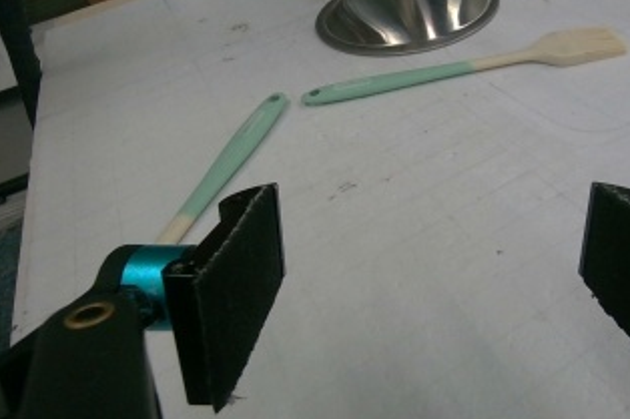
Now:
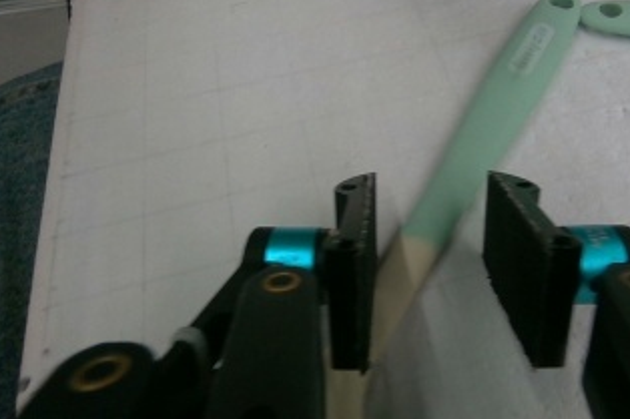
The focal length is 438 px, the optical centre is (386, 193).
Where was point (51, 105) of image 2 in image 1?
[18, 237]
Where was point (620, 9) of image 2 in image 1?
[319, 91]
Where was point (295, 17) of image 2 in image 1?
[155, 139]
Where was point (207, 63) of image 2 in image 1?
[106, 172]
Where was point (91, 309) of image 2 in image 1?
[46, 291]
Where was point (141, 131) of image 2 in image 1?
[70, 212]
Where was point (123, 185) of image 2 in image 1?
[61, 237]
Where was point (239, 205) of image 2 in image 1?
[123, 228]
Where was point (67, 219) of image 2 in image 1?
[31, 260]
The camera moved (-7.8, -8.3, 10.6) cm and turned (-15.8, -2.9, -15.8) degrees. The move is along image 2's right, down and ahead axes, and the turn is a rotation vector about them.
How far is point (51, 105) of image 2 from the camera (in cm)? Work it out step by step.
Match in image 1: (18, 237)
Lens distortion: small
Corrected for the turn = (18, 237) rotated by (15.8, 2.9, 15.8) degrees = (58, 17)
Shift in y = 17 - 105 = -88 px
Pixels from centre = 17 - 193 = -176 px
Depth = (focal length · move down - pixels from centre · move ahead) / shift = (438 · (-8.3) - (-176) · 10.6) / (-88) = (-3635.4 - (-1865.6)) / (-88) = -1769.8 / (-88) = 20.1 cm
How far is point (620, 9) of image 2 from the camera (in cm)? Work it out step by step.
Match in image 1: (319, 91)
Lens distortion: small
Corrected for the turn = (319, 91) rotated by (15.8, 2.9, 15.8) degrees = (386, -60)
Shift in x = 386 - 620 = -234 px
Pixels from centre = 386 - 386 = 0 px
Depth = (focal length · move right - pixels from centre · move ahead) / shift = (438 · (-7.8) - 0 · 10.6) / (-234) = (-3416.4 - 0) / (-234) = -3416.4 / (-234) = 14.6 cm
